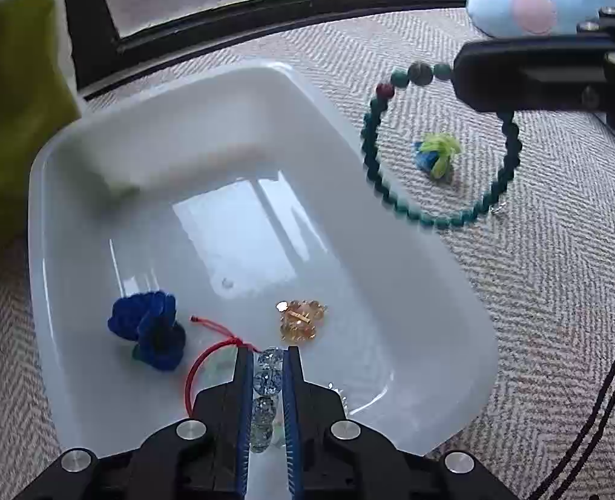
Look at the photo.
Point (250, 105) — depth in m? No need to be exact. Looks like 0.28 m.
Point (539, 293) vs point (220, 467): is the first one farther from the camera? yes
closer one? point (43, 227) / point (181, 169) Point (43, 227) is closer to the camera.
Range to point (551, 453) in m? No need to be exact. 0.19 m, roughly.
Is distance camera to point (95, 376) smaller than 0.095 m? no
